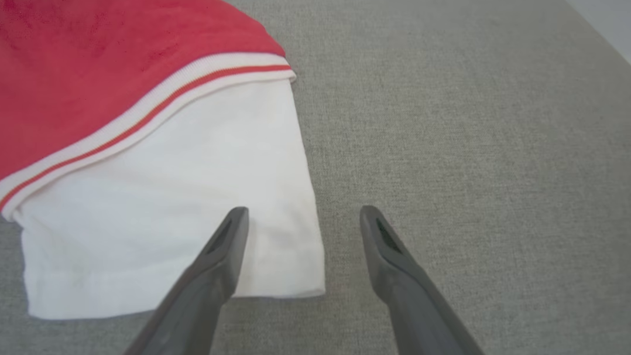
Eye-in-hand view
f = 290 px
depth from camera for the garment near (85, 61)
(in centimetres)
Around 15.4cm.
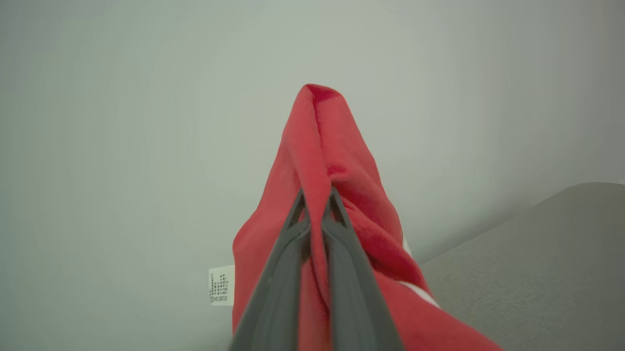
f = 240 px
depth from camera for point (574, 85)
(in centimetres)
Around 57.0cm.
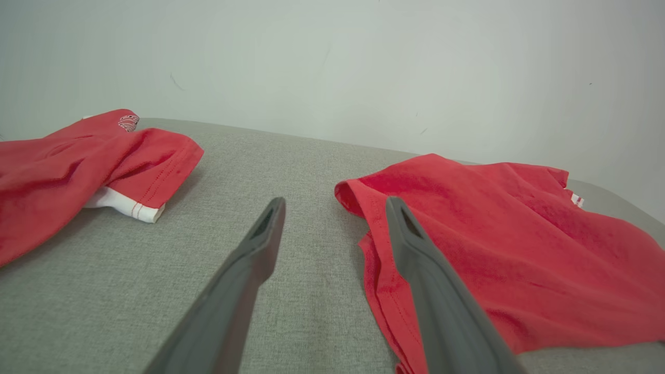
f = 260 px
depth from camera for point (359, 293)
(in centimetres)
Around 18.4cm.
